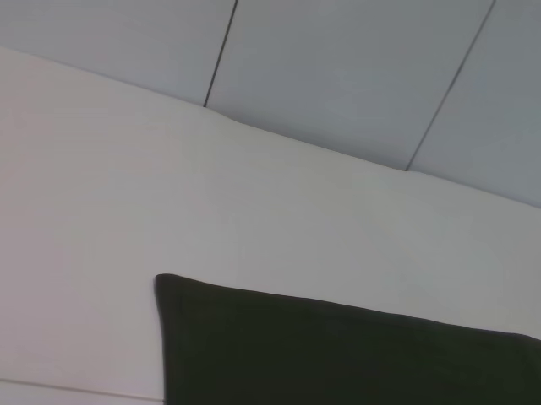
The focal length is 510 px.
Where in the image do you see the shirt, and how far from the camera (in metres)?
(338, 353), 0.405 metres

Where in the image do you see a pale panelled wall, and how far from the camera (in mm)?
(356,68), 810 mm

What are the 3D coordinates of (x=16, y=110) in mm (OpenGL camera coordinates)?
(-282, 109, -591)

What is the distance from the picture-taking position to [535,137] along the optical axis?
35.02 inches

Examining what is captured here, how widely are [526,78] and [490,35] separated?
0.324 feet

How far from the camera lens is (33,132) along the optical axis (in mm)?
555

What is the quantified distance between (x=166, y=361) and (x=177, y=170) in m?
0.300

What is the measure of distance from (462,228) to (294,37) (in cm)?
37.9

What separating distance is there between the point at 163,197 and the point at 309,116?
386 millimetres

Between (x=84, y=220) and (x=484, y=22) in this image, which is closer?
(x=84, y=220)

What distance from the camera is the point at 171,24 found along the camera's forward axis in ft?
2.528

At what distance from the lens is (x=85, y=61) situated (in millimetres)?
786

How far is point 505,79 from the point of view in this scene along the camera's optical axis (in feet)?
2.720

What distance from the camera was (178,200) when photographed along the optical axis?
53.7 centimetres

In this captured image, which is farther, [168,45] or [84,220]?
[168,45]

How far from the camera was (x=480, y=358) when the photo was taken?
1.531ft

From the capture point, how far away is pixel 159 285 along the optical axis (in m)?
0.404

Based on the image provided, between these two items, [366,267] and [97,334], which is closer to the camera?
[97,334]

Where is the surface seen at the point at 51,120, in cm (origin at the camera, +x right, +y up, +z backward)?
(-24.5, 9.8, -59.7)
